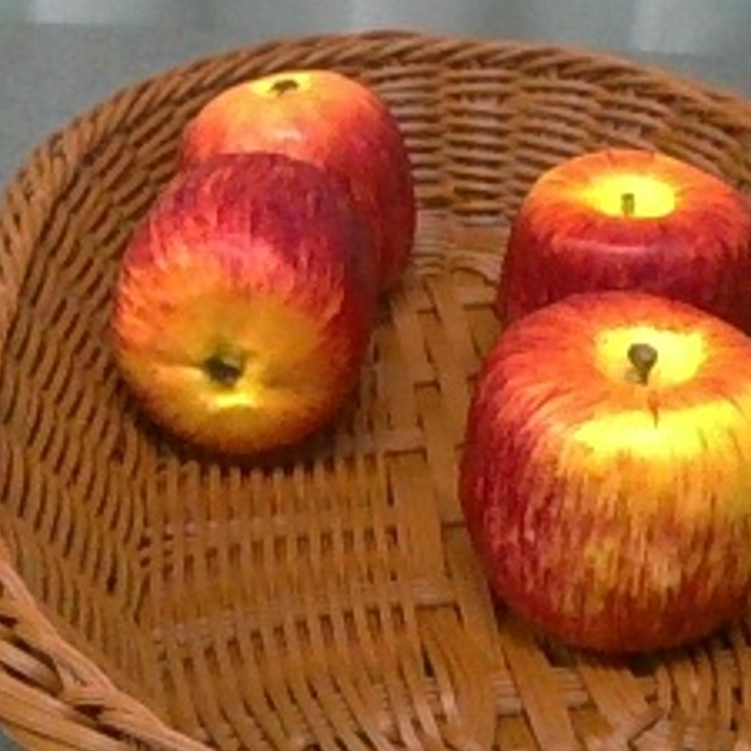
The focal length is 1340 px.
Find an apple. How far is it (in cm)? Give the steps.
Location: (625, 455)
Edges: (624, 292), (624, 652)
Size in the image = 652 − 292 = 360 px
Physical size ≈ 7.4 cm
Depth = focal length × physical size ÷ size in the image = 1340 × 7.4 ÷ 360 = 27.5 cm
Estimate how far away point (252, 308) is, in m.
0.310
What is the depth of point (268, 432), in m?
0.326
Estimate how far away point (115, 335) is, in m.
0.321
